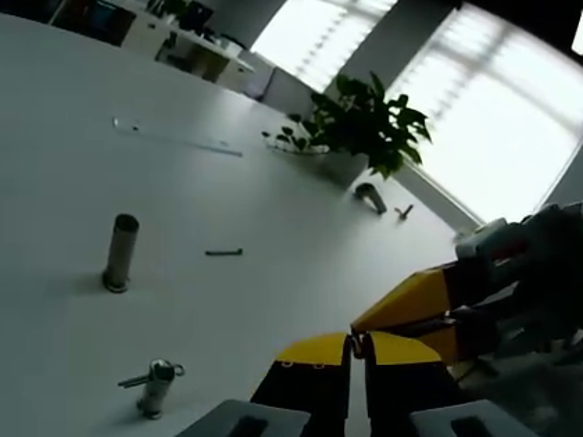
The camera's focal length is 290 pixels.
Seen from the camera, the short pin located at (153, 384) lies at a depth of 12 centimeters.
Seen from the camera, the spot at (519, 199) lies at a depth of 190 centimeters.
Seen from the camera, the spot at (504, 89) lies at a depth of 193 centimeters.
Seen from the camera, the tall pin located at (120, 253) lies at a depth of 19 centimeters.
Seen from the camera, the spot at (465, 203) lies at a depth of 221 centimeters.
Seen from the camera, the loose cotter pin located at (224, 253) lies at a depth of 34 centimeters.
